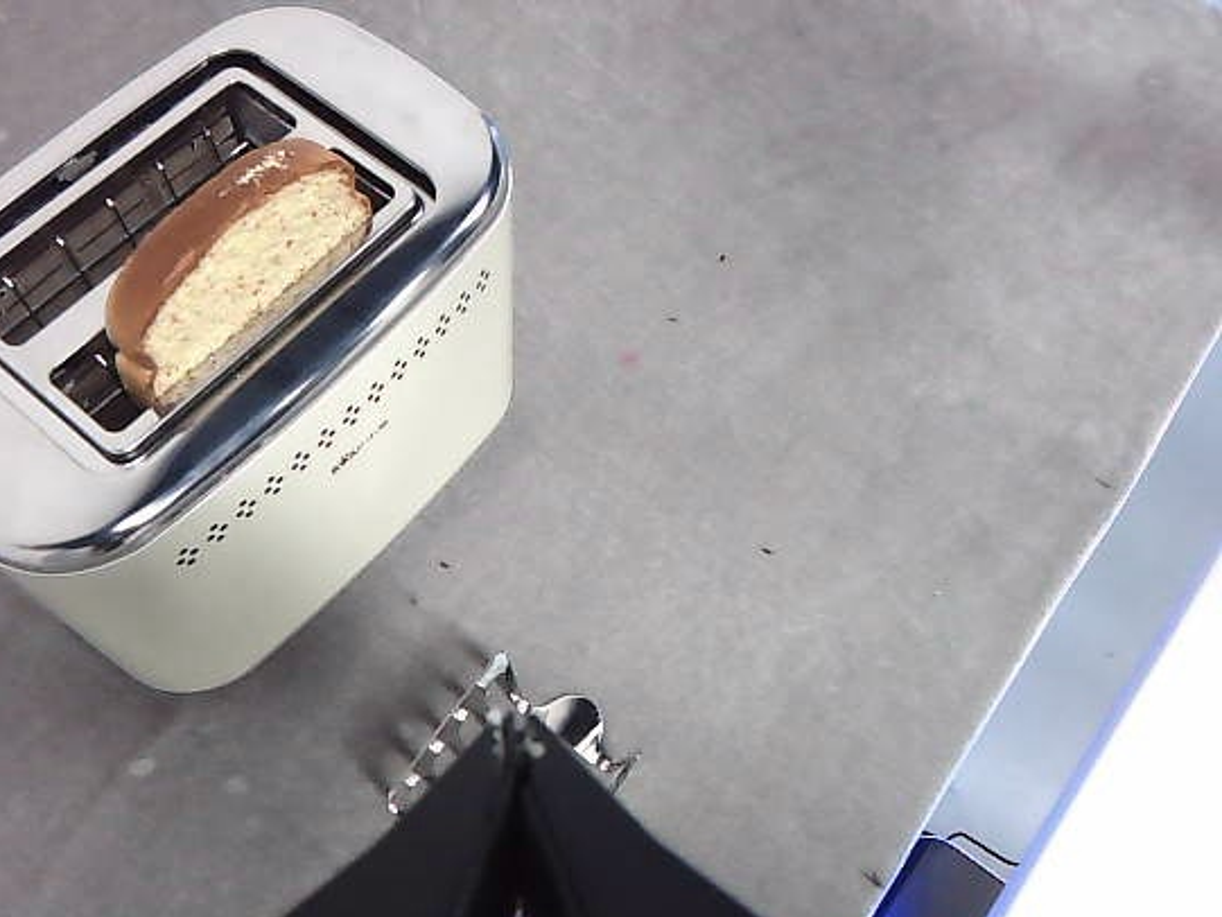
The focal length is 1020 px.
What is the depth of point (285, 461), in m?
0.376
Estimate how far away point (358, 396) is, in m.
0.387
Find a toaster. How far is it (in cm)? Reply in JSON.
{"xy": [186, 531], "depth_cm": 35.7}
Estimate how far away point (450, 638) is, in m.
0.509
